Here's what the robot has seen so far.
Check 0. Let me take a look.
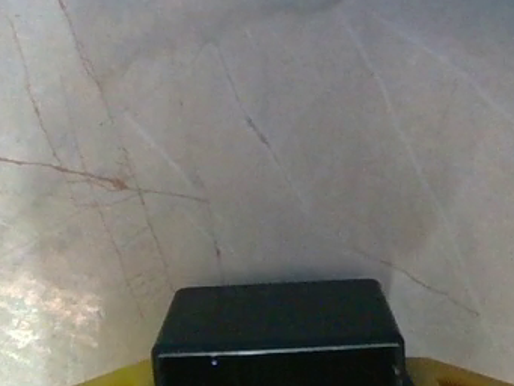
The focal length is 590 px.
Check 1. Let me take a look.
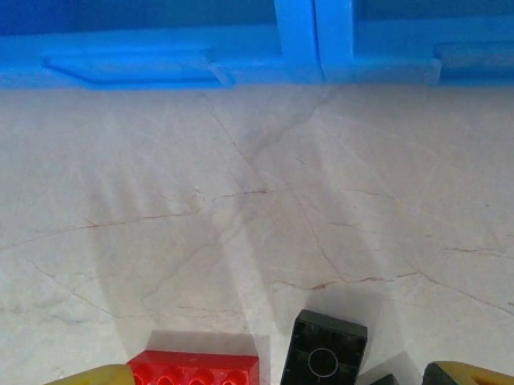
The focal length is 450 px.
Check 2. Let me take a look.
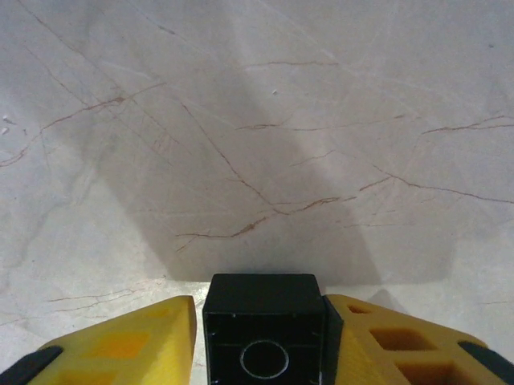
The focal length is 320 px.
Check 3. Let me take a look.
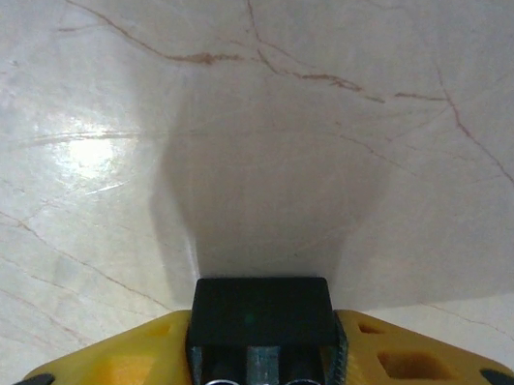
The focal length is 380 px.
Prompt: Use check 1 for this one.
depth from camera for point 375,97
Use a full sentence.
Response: The range from the camera to point 375,97 is 20.9 centimetres.

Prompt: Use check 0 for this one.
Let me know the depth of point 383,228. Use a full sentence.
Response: Seen from the camera, point 383,228 lies at a depth of 9.4 centimetres.

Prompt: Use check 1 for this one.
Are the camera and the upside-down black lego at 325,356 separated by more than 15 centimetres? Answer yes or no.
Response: Yes.

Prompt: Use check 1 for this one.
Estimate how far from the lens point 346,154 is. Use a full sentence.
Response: The range from the camera to point 346,154 is 21.2 centimetres.

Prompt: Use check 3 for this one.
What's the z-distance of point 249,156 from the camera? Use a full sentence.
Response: Point 249,156 appears at a camera distance of 7.7 centimetres.

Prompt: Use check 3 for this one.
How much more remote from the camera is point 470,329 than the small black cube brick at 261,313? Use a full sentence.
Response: Taking the small black cube brick at 261,313 as the reference, point 470,329 is farther away by 2.1 centimetres.

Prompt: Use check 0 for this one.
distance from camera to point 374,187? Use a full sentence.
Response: Point 374,187 lies at roughly 9.3 centimetres from the camera.

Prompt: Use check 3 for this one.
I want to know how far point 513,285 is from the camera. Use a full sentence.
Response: The estimated depth of point 513,285 from the camera is 9.6 centimetres.

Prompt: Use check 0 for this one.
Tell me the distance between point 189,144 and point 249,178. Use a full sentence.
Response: The straight-line distance between point 189,144 and point 249,178 is 1.1 centimetres.

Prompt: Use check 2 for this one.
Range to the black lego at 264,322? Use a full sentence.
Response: In camera coordinates, the black lego at 264,322 has a depth of 8.2 centimetres.

